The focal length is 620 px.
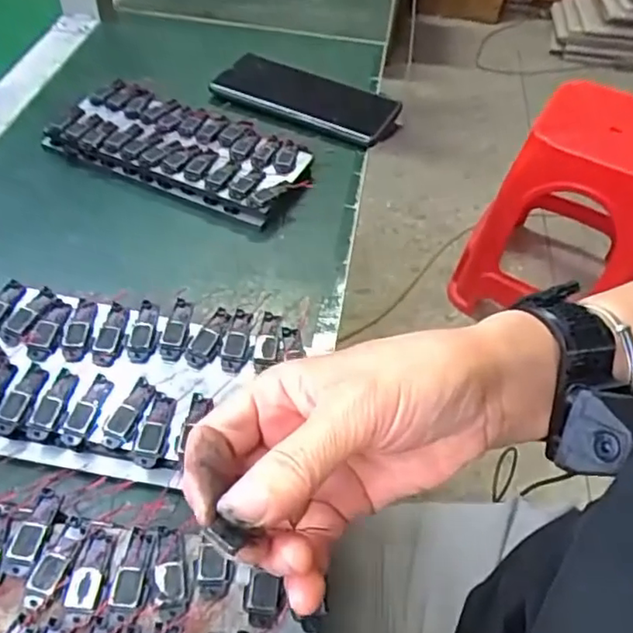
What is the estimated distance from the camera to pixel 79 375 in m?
0.33

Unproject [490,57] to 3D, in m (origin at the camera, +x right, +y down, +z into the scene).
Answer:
(0.623, -0.928, 2.203)

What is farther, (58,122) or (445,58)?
(445,58)

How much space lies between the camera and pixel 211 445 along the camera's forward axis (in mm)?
230

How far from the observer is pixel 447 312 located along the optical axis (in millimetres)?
1353

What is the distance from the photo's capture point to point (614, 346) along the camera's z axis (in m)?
0.28

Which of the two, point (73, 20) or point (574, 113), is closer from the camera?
point (73, 20)

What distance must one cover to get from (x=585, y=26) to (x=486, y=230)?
4.154 ft

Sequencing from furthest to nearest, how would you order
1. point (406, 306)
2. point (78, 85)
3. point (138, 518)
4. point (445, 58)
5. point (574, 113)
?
point (445, 58) → point (406, 306) → point (574, 113) → point (78, 85) → point (138, 518)

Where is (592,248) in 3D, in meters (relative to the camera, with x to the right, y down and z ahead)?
(0.712, -0.175, 1.591)

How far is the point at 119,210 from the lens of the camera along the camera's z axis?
0.48 metres

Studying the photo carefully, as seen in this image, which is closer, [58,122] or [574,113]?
[58,122]

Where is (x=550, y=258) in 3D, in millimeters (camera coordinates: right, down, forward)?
(551, -136, 1452)

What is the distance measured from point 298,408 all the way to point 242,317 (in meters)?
0.12

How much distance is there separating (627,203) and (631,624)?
1055 mm

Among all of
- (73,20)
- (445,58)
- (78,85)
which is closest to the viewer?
(78,85)

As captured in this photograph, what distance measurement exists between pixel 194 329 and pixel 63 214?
209 millimetres

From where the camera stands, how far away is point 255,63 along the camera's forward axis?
1.922 feet

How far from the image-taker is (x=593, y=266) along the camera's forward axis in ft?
4.78

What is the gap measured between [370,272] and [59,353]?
1.12 metres

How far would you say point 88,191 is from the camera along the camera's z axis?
0.48 metres

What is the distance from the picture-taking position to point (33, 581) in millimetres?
263

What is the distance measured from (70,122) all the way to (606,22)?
203.4 cm
